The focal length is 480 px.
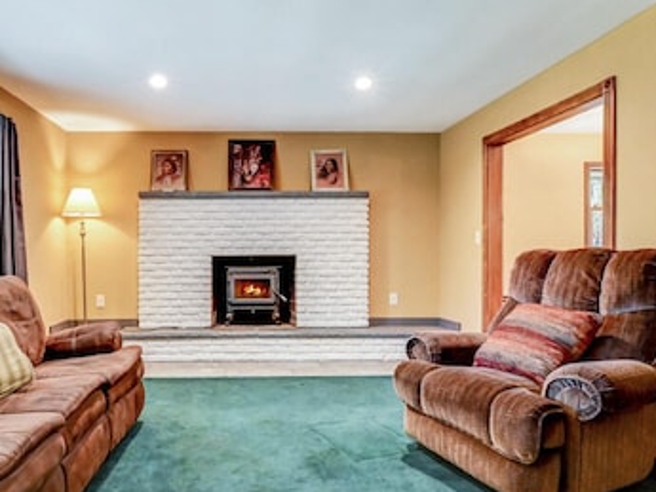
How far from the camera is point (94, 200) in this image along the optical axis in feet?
14.5

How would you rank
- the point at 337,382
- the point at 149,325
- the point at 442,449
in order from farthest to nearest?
the point at 149,325 > the point at 337,382 > the point at 442,449

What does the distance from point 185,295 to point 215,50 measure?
264 cm

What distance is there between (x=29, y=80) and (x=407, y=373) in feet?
10.8

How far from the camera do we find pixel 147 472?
87.3 inches

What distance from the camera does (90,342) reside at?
8.86 ft

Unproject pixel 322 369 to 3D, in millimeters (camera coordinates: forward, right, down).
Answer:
(4278, -95, 1097)

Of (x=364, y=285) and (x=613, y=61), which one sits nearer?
(x=613, y=61)

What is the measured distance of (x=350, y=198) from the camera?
507cm

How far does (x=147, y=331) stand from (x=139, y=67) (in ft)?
8.26

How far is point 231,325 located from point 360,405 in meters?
1.89

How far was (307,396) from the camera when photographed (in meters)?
3.52

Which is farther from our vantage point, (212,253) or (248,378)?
(212,253)

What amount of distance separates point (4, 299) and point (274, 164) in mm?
3104

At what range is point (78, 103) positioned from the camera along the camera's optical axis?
12.5 ft

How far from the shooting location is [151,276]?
4.70 metres

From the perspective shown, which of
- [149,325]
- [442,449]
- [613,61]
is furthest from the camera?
[149,325]

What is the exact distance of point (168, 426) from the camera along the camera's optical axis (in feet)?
9.22

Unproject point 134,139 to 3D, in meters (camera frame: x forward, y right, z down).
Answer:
(4.78, -2.07, -1.12)

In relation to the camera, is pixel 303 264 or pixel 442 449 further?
pixel 303 264

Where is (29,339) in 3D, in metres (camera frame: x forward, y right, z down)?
(2.46, -1.69, 0.52)

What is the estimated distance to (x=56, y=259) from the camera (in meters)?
4.34

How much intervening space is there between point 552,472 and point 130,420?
6.81ft
